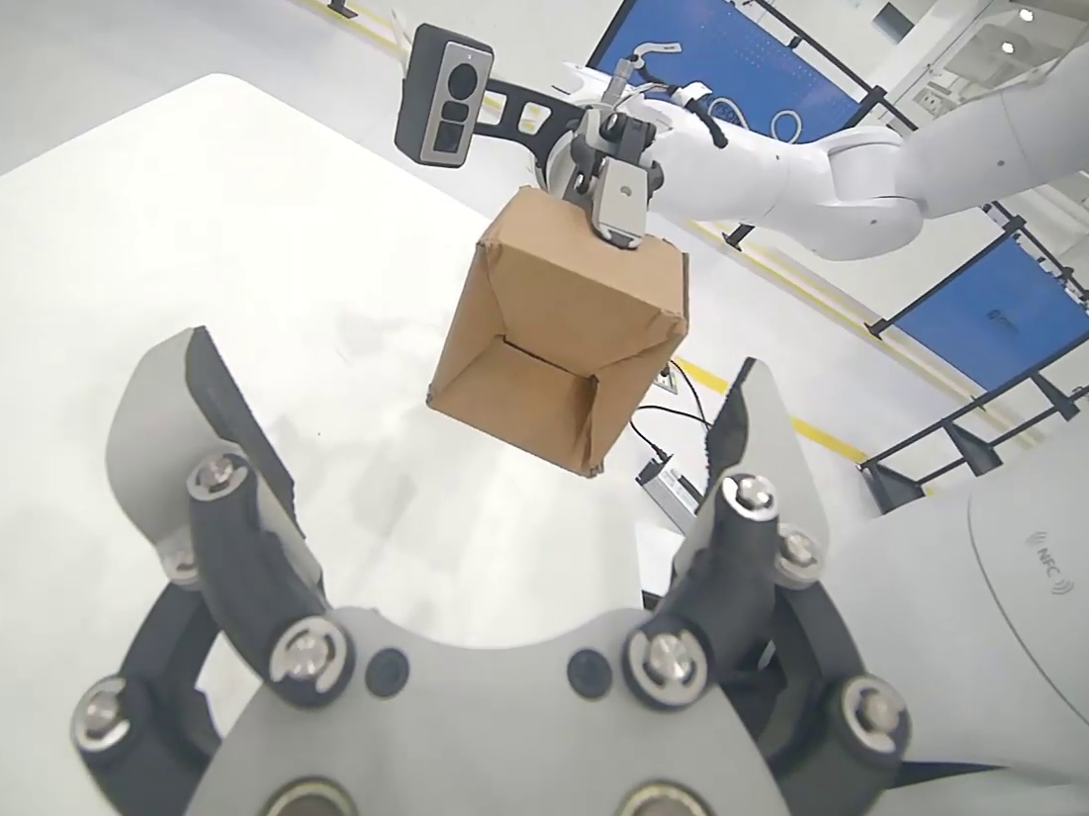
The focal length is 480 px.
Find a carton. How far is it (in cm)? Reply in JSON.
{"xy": [574, 334], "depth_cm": 17.5}
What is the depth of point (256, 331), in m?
0.368
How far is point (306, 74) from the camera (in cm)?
198.4
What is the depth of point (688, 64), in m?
2.591
